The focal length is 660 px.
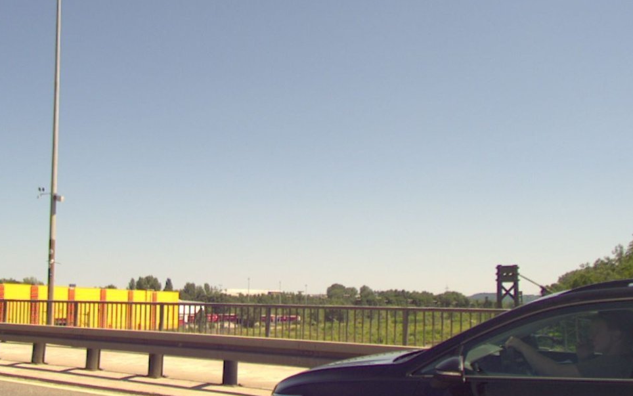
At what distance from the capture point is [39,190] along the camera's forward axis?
586 inches

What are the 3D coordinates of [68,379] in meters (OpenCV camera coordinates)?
(-3.55, 2.52, 8.82)

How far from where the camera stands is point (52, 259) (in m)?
14.6

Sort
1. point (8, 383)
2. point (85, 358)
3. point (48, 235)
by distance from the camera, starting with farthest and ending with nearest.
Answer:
point (48, 235) > point (85, 358) > point (8, 383)

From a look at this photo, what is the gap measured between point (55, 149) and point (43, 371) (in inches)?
270

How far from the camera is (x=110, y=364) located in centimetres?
1050

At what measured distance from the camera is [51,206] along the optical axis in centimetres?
1465

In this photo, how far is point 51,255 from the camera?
47.8 feet

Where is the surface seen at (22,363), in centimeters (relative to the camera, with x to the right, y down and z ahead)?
(-504, 273, 1042)

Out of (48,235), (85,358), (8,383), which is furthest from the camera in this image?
(48,235)

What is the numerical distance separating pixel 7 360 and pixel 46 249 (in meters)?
3.85

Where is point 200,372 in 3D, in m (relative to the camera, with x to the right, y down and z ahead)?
(-1.78, 2.58, 9.72)

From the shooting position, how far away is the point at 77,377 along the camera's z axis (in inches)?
354

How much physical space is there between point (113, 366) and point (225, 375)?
2170 mm

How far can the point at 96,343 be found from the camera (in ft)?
30.0

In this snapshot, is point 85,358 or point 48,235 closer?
point 85,358

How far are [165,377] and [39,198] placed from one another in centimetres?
784

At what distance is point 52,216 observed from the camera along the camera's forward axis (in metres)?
14.7

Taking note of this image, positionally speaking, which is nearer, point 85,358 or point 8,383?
point 8,383

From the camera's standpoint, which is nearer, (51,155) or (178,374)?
(178,374)

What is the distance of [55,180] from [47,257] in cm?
181

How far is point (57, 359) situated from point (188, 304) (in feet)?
8.61

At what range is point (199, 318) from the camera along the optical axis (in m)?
11.8
